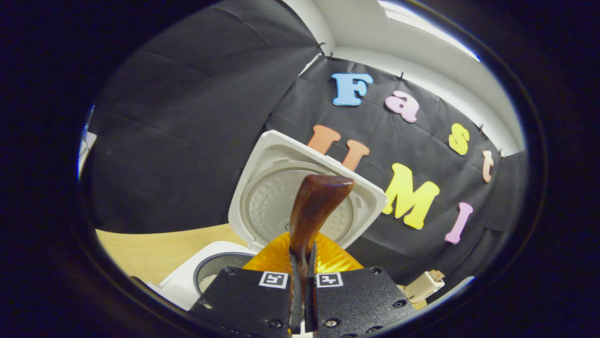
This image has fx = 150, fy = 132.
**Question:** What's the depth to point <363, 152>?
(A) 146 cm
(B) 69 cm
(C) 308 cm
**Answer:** B

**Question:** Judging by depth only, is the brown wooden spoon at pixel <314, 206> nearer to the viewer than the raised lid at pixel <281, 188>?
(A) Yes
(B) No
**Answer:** A

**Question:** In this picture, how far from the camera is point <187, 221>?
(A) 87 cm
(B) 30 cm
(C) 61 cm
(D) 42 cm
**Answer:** C

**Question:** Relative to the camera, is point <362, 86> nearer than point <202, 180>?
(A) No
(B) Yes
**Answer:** A

